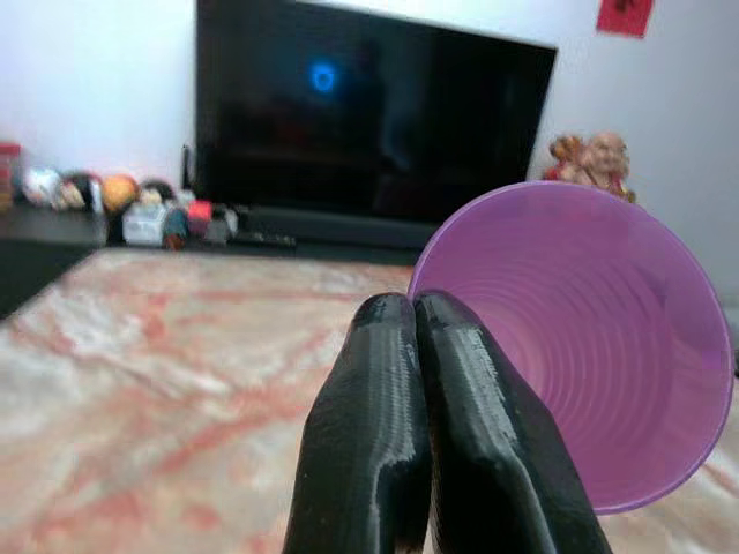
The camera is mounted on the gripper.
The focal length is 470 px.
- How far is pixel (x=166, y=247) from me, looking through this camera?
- 1229 millimetres
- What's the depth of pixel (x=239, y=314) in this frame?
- 589 millimetres
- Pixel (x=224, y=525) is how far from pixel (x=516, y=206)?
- 282 millimetres
